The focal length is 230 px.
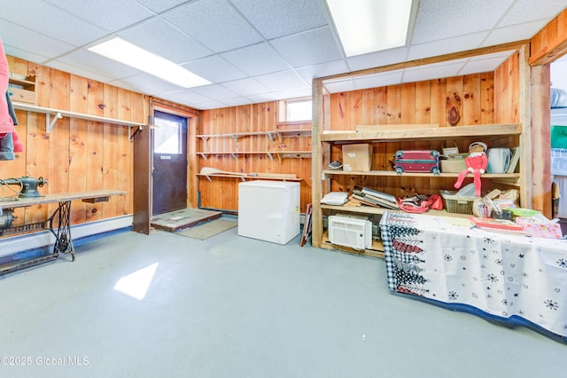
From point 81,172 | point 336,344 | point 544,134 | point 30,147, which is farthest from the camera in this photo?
point 81,172

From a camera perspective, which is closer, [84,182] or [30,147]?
[30,147]

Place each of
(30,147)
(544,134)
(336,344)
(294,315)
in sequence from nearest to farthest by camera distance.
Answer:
(336,344)
(294,315)
(544,134)
(30,147)

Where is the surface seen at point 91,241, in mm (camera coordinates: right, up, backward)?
(-2803, -770, -3367)

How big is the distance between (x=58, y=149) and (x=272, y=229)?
3.12 m

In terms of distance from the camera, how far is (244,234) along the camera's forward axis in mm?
3672

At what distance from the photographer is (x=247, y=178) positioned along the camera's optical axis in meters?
4.73

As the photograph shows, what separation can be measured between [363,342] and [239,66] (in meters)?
3.07

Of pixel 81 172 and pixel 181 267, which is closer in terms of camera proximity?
pixel 181 267

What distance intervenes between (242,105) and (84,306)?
3.94 meters

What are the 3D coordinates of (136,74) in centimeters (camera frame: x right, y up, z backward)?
(-198, 155, -312)

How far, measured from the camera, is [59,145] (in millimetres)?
3129

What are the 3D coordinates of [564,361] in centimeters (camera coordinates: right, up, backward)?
(166, -102, -136)

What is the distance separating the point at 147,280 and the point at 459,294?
2.77 meters

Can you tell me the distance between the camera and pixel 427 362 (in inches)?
53.3

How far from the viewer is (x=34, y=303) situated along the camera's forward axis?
6.17 ft

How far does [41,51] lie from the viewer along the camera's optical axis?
2496mm

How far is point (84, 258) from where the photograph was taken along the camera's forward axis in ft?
9.05

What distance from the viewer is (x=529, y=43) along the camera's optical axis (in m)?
2.22

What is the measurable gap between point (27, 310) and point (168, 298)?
1.02 meters

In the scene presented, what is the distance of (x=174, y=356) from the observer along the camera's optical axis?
1.38 meters

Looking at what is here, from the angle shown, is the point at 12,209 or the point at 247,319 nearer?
the point at 247,319

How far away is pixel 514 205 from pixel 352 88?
246 cm
